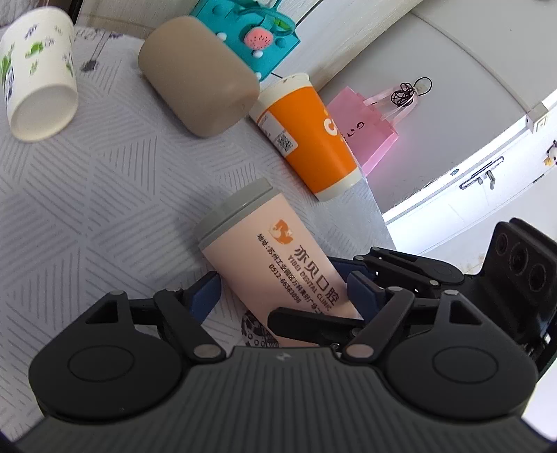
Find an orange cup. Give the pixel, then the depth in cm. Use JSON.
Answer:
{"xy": [310, 139], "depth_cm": 26.1}

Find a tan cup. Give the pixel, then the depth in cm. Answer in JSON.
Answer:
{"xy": [198, 76], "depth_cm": 17.4}

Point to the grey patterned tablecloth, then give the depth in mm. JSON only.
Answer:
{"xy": [87, 194], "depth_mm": 129}

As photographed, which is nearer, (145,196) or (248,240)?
(248,240)

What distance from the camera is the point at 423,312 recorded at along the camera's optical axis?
8.6 cm

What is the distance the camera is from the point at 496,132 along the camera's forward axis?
0.57 metres

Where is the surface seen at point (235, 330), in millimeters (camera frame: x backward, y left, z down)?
(-156, 30, 75)

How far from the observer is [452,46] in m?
0.67

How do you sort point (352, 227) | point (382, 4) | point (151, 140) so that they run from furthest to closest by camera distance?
point (382, 4)
point (352, 227)
point (151, 140)

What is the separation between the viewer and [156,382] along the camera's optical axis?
0.04 m

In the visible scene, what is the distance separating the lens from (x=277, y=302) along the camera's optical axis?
0.458 ft

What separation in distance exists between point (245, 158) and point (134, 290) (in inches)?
6.58

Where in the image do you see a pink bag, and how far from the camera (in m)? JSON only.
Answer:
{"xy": [365, 125], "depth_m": 0.869}

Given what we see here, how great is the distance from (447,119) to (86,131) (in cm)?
93.8

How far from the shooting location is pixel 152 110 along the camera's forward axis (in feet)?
0.64

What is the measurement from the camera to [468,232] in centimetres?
140.2

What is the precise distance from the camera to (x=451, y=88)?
0.69 meters

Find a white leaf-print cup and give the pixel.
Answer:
(38,91)

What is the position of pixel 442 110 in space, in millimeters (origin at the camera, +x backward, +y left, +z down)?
(-716, -555, -362)

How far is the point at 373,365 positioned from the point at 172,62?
22.9 centimetres

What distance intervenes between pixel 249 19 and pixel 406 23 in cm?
77.3

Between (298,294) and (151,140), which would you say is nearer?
(298,294)
